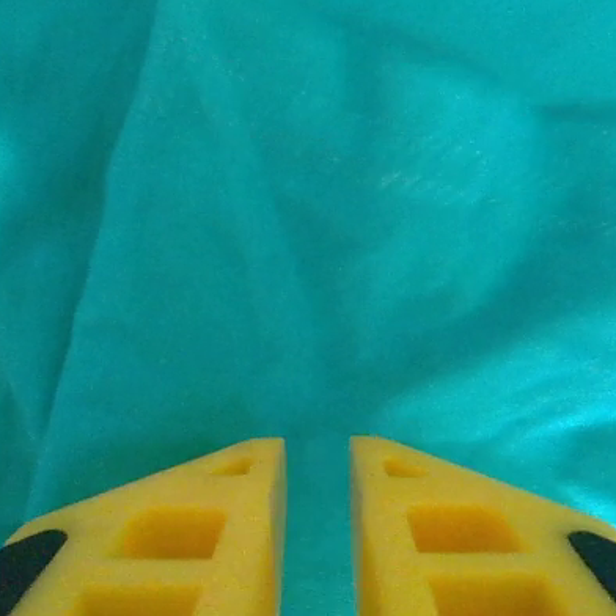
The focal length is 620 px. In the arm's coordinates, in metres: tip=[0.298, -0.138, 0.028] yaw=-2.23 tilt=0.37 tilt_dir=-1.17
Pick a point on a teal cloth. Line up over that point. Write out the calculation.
Teal cloth: at (194, 159)
Spot straight below the gripper: (309, 452)
Error right in the picture ~ -0.017 m
Error up in the picture ~ 0.046 m
Picture right, in the arm's axes = (cos(yaw), sin(yaw)) = (cos(-2.23), sin(-2.23)) = (-0.612, -0.790)
Picture up, in the arm's axes = (-sin(yaw), cos(yaw)) = (0.790, -0.612)
Move = error right * picture right + error up * picture up = -0.017 * (-0.612, -0.790) + 0.046 * (0.790, -0.612) = (0.047, -0.015) m
New position = tip + move = (0.298, -0.138) + (0.047, -0.015) = (0.345, -0.153) m
Length of the move = sqrt(0.047**2 + (-0.015)**2) = 0.049 m
Already lined up (within 0.02 m)? 0.049 >= 0.02, so no
